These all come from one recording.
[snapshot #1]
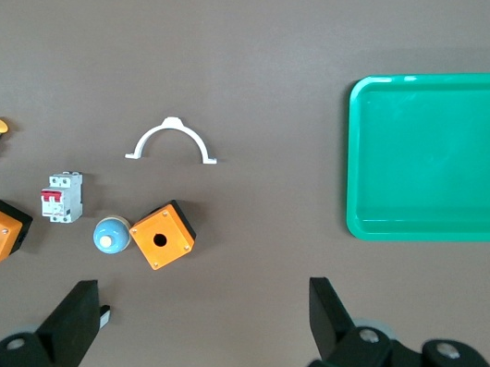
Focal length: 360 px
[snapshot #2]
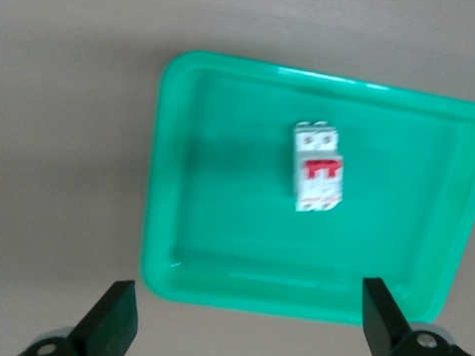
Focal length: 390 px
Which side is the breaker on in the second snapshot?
Right.
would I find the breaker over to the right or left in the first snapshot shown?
Left.
